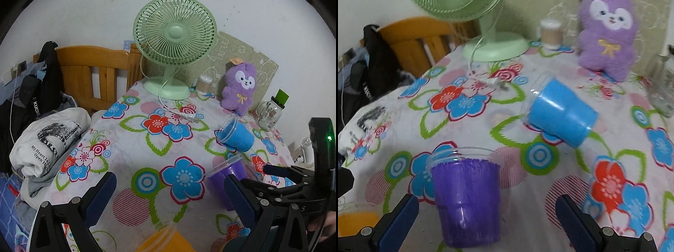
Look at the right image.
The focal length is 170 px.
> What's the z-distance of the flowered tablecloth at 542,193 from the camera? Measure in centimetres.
About 17.1 centimetres
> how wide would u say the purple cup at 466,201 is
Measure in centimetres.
About 5.9 centimetres
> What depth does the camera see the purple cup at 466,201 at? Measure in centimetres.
About 12.2 centimetres
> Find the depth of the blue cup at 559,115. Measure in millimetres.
About 164 millimetres
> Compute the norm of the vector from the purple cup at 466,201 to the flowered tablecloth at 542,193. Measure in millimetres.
About 92 millimetres
